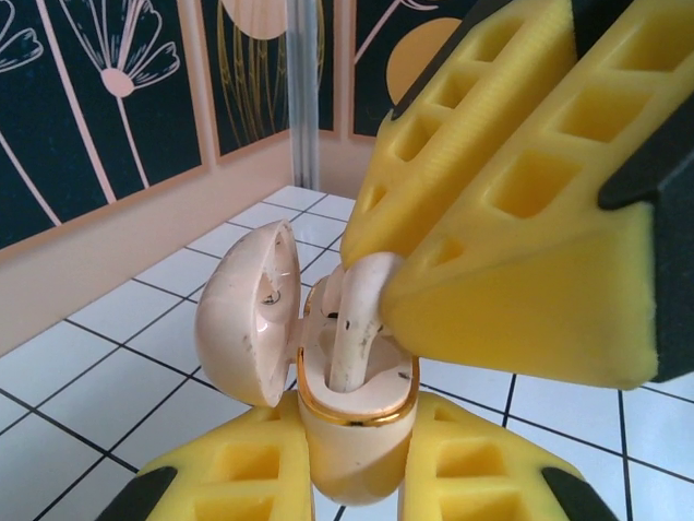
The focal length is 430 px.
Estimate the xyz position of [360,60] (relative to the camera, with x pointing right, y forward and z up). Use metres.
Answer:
(0.024, 0.778, 0.360)

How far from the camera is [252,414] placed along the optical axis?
0.252ft

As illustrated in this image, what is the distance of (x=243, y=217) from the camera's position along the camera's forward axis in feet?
2.488

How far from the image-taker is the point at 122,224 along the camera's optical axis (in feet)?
1.832

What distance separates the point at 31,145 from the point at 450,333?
51.8 centimetres

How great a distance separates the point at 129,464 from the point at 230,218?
468 mm

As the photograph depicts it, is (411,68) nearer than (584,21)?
No

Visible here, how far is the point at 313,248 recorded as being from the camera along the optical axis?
0.673 meters

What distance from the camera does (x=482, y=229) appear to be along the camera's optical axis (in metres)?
0.061

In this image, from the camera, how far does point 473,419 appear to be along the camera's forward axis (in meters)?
0.076

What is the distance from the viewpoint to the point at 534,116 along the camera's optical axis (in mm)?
65

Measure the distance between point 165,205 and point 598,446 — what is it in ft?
1.942

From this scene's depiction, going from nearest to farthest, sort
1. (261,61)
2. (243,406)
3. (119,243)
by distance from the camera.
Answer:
(243,406) → (119,243) → (261,61)

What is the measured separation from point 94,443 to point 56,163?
29.7cm

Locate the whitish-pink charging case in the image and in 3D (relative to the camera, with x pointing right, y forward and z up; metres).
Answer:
[358,453], at (0.002, 0.071, -0.032)

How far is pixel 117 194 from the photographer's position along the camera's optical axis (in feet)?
1.773

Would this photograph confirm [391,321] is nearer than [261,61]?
Yes

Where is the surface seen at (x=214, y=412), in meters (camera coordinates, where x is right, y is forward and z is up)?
(-0.125, 0.404, -0.143)
